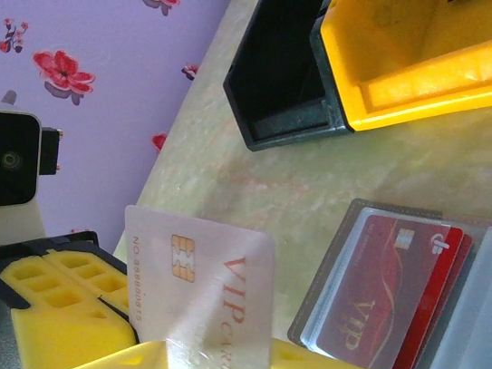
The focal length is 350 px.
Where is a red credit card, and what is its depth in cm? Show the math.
Location: (388, 272)
Opposite edges: (345, 271), (418, 303)
Size in the image = sqrt((418 - 345)**2 + (303 - 271)**2) = 80 px
Real size ~ 4.5 cm
Distance from the camera = focal length * real size / size in the image = 350 * 4.5 / 80 = 19.7 cm
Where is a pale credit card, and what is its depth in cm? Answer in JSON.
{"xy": [200, 276], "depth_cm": 8.4}
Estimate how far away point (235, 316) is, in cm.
7.9
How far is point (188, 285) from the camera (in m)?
0.09
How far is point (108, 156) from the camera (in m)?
0.75
